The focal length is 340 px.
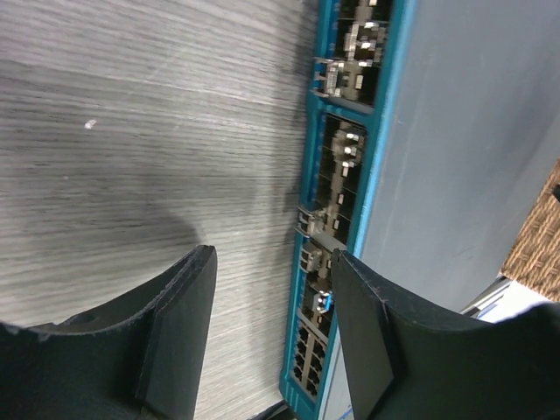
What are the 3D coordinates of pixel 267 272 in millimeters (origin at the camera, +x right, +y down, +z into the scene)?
(-8, 34, 194)

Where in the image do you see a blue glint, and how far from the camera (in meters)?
(322,300), 0.177 meters

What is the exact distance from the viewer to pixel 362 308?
0.322ft

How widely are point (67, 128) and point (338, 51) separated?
0.100 m

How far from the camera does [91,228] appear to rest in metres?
0.119

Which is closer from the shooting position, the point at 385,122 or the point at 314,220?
the point at 385,122

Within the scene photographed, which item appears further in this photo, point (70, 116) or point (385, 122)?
point (385, 122)

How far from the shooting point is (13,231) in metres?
0.104

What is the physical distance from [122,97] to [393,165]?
4.12 inches

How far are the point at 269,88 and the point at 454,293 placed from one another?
267 millimetres

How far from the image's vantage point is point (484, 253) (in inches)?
12.40

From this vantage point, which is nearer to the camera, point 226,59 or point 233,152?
point 226,59

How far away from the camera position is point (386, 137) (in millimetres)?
131

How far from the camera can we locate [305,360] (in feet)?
0.744

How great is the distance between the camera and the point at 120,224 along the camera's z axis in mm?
125

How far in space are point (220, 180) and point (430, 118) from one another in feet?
0.303

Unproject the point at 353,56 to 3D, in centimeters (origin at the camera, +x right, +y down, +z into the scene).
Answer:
(2.6, -5.6, 12.3)

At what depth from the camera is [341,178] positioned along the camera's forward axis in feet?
0.504
